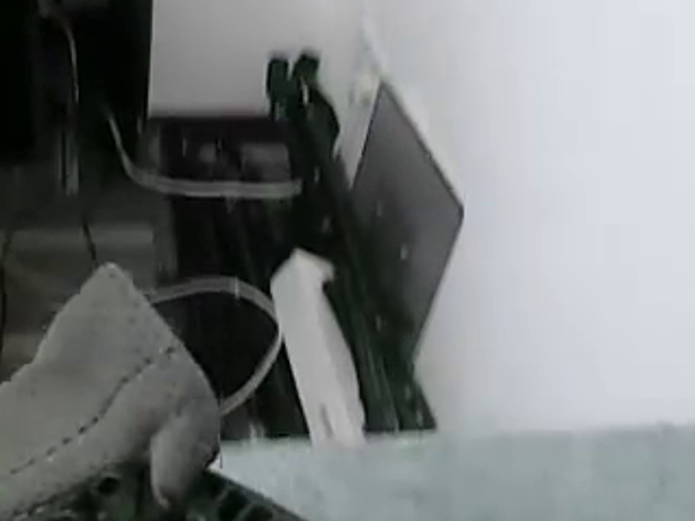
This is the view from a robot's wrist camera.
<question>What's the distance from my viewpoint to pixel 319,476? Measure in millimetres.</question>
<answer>around 366 mm</answer>
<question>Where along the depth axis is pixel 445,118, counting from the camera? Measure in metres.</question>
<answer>around 0.891 m</answer>
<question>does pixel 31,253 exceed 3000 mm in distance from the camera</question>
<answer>no</answer>
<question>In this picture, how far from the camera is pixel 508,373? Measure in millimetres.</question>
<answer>around 834 mm</answer>
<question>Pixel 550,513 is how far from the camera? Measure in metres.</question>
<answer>around 0.366 m</answer>
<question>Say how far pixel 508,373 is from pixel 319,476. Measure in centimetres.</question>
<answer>around 49.0 cm</answer>
